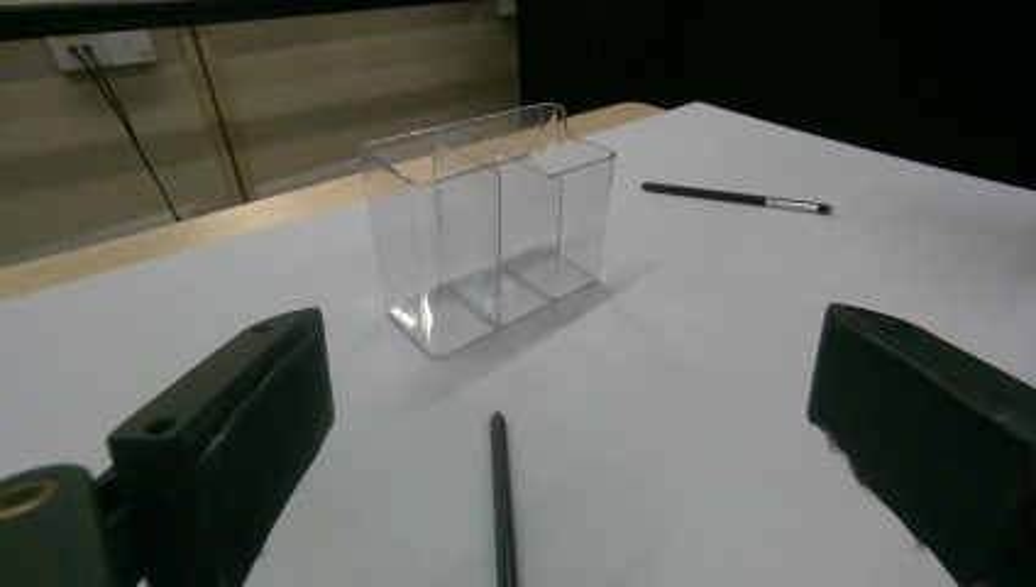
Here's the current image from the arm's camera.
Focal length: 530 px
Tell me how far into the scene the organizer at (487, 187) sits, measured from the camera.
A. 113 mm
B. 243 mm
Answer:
B.
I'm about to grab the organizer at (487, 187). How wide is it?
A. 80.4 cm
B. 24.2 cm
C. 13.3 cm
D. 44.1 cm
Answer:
C.
